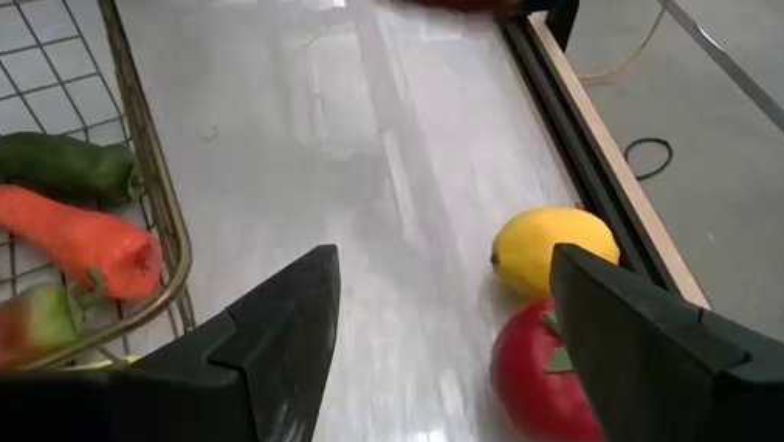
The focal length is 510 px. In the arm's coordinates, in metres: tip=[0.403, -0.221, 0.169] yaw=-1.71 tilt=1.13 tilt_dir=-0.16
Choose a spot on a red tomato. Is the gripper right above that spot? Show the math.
Red tomato: pixel (543, 397)
Spot straight below the gripper: below the image
Offset right in the image: about 0.052 m
Offset up in the image: about 0.016 m
Image right, in the arm's axes = (cos(yaw), sin(yaw)) = (cos(-1.71), sin(-1.71)) = (-0.139, -0.990)
Image up, in the arm's axes = (-sin(yaw), cos(yaw)) = (0.990, -0.139)
Move = offset right * image right + offset up * image up = 0.052 * (-0.139, -0.990) + 0.016 * (0.990, -0.139) = (0.009, -0.054) m
Target = tip + move = (0.403, -0.221) + (0.009, -0.054) = (0.412, -0.275) m
Length of the move = sqrt(0.009^2 + (-0.054)^2) = 0.055 m
Lined up (within 0.02 m)? 0.055 >= 0.02, so no
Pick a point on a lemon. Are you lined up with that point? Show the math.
Lemon: pixel (546, 227)
Spot straight below the gripper: below the image
Offset right in the image: about 0.071 m
Offset up in the image: about 0.105 m
Image right, in the arm's axes = (cos(yaw), sin(yaw)) = (cos(-1.71), sin(-1.71)) = (-0.139, -0.990)
Image up, in the arm's axes = (-sin(yaw), cos(yaw)) = (0.990, -0.139)
Move = offset right * image right + offset up * image up = 0.071 * (-0.139, -0.990) + 0.105 * (0.990, -0.139) = (0.094, -0.085) m
Target = tip + move = (0.403, -0.221) + (0.094, -0.085) = (0.497, -0.306) m
Length of the move = sqrt(0.094^2 + (-0.085)^2) = 0.127 m
Lined up (within 0.02 m)? 0.127 >= 0.02, so no
